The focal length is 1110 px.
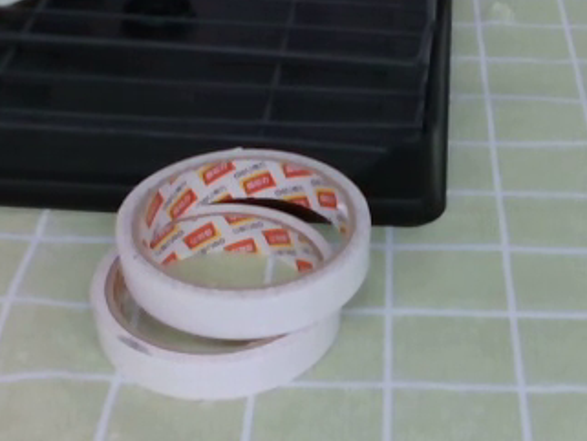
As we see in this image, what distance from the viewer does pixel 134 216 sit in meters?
0.415

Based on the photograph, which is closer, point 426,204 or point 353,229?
point 353,229

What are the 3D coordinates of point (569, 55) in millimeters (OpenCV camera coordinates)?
(143, -86, 571)

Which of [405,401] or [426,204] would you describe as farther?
[426,204]

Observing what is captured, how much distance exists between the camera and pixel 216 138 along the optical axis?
47.8cm

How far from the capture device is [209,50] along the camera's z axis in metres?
0.539

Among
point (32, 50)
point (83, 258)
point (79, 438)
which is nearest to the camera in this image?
point (79, 438)

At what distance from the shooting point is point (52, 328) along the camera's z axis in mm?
419

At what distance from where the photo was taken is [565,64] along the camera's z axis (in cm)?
56.3

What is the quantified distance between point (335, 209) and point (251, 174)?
40mm

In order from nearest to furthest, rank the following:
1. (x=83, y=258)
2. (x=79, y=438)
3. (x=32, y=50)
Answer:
1. (x=79, y=438)
2. (x=83, y=258)
3. (x=32, y=50)

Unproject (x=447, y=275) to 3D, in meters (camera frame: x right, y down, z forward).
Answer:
(0.061, 0.022, 0.440)

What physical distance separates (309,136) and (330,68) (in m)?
0.058

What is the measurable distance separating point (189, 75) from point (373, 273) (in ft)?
0.495

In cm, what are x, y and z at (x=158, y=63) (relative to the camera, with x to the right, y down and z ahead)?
(-6.4, -7.4, 54.2)

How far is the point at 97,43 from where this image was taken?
1.776ft

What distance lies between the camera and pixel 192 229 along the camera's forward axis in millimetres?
449

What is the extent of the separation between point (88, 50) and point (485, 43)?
0.200 meters

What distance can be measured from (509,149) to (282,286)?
0.169 metres

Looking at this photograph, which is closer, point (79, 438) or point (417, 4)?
point (79, 438)

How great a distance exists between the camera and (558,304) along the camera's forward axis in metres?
0.426

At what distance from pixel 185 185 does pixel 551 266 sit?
0.150 metres

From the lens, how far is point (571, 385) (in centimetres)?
39.3
